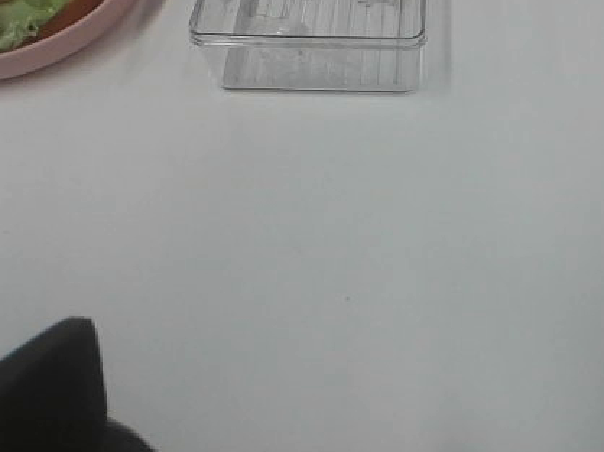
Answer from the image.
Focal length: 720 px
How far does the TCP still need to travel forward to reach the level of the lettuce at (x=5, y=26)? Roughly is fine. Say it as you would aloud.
Fourteen inches
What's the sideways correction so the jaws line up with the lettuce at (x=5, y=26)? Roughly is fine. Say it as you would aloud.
Eight inches left
